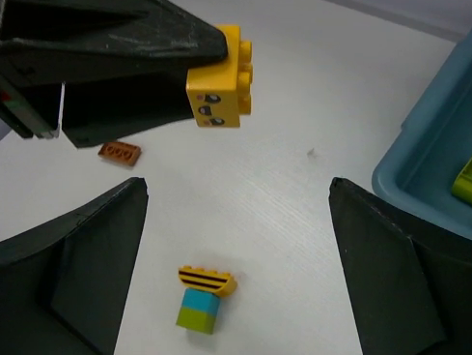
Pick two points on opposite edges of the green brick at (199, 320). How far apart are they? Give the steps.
True span ≈ 3.8 cm
Opposite edges: (179, 315), (213, 325)
Span in the image = √((213 - 179)² + (325 - 315)²) = 35 px
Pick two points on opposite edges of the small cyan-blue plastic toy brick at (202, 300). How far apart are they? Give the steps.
True span ≈ 3.8 cm
Opposite edges: (185, 295), (218, 306)
Span in the image = √((218 - 185)² + (306 - 295)²) = 35 px
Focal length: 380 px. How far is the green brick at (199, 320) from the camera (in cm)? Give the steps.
Depth = focal length × true span / span in the image = 380 × 3.8 / 35 = 41.3 cm
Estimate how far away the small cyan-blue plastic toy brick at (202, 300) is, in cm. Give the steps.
Depth = focal length × true span / span in the image = 380 × 3.8 / 35 = 41.3 cm
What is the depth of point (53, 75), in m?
0.137
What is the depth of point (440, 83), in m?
0.399
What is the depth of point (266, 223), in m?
0.463
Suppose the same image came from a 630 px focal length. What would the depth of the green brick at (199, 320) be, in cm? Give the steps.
Depth = focal length × true span / span in the image = 630 × 3.8 / 35 = 68.4 cm
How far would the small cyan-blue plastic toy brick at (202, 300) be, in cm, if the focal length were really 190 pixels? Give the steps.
Depth = focal length × true span / span in the image = 190 × 3.8 / 35 = 20.6 cm
